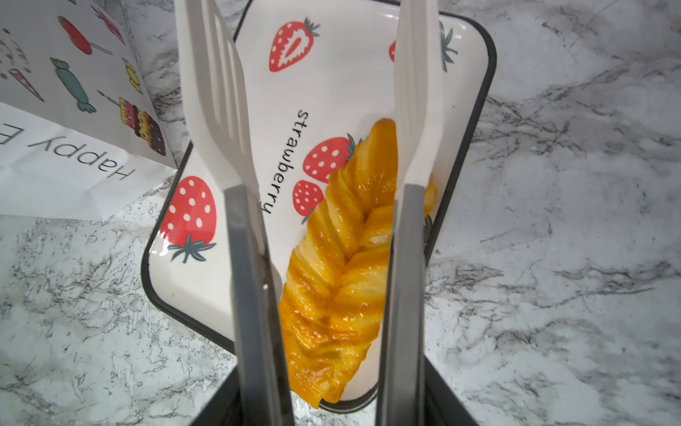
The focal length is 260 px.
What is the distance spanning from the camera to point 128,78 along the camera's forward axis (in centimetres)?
27.6

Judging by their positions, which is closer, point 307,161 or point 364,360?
point 364,360

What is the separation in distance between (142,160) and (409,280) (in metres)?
0.29

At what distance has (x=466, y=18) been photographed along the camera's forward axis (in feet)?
0.78

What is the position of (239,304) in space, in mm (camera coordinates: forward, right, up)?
(62, -25, -21)

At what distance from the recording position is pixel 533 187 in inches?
9.02

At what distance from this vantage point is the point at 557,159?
0.23 m

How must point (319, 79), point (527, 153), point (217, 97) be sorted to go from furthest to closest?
point (319, 79), point (527, 153), point (217, 97)

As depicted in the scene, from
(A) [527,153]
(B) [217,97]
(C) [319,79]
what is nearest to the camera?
(B) [217,97]

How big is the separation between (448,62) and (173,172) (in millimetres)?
316

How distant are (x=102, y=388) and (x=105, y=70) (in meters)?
0.31

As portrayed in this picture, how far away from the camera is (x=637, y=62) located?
226 millimetres

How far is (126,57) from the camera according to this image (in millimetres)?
293

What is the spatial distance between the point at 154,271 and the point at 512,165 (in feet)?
1.20

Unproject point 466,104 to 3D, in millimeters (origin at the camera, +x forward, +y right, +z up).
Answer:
(239, 118, 96)

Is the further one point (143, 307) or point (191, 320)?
point (143, 307)

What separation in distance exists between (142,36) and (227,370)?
1.291 feet

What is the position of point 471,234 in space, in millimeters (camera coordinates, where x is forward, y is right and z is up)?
(233, 119, -18)

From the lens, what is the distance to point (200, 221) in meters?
0.27

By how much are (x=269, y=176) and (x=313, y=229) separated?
8.7cm

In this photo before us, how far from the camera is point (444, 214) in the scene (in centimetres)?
22.4

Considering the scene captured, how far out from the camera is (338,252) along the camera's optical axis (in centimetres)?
21.5

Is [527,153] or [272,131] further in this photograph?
[272,131]
